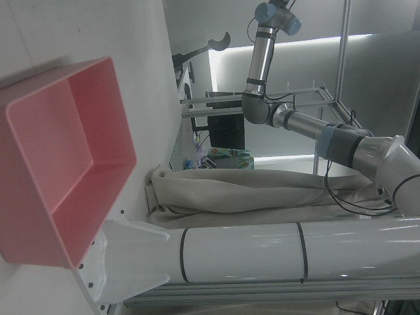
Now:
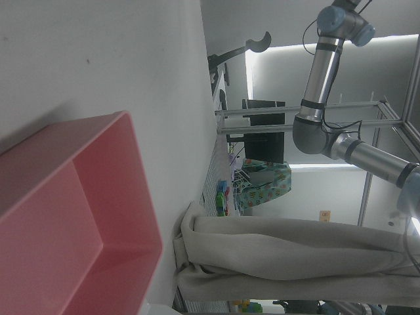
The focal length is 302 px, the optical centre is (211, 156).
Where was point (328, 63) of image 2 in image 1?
[265, 47]
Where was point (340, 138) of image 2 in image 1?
[279, 109]
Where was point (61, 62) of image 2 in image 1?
[63, 27]
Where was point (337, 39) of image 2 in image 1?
[271, 28]
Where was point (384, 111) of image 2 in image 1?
[323, 95]
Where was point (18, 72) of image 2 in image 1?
[40, 28]
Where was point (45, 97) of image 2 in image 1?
[55, 47]
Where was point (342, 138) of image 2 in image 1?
[280, 109]
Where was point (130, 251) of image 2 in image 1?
[113, 164]
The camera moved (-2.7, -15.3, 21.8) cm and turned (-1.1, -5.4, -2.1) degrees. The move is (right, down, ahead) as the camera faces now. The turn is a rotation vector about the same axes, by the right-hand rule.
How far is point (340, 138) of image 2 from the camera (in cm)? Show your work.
Match in image 1: (279, 109)
Lens distortion: small
Without the rotation = (279, 109) rotated by (1.1, 5.4, 2.1) degrees = (312, 105)
Shift in y = 105 - 138 = -33 px
Pixels from centre = 105 - 156 = -51 px
Depth = (focal length × move down - pixels from centre × move ahead) / shift = (302 × (-15.3) - (-51) × 21.8) / (-33) = (-4620.6 - (-1111.8)) / (-33) = -3508.8 / (-33) = 106.3 cm
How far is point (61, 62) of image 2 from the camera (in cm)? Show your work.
Match in image 1: (63, 27)
Lens distortion: small
Without the rotation = (63, 27) rotated by (1.1, 5.4, 2.1) degrees = (100, 21)
Shift in y = 21 - 62 = -41 px
Pixels from centre = 21 - 156 = -135 px
Depth = (focal length × move down - pixels from centre × move ahead) / shift = (302 × (-15.3) - (-135) × 21.8) / (-41) = (-4620.6 - (-2943)) / (-41) = -1677.6 / (-41) = 40.9 cm
